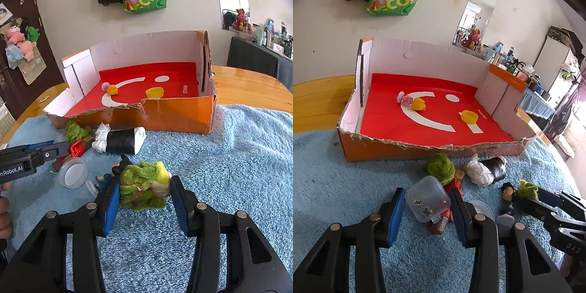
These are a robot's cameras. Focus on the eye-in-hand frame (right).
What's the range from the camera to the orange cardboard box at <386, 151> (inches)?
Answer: 4.7
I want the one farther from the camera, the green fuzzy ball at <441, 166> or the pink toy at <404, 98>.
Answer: pink toy
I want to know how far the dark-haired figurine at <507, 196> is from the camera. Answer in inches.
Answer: 5.8
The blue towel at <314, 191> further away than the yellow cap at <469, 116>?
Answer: Nope
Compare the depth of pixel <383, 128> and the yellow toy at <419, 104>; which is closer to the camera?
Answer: pixel <383, 128>
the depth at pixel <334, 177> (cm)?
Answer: 10.9
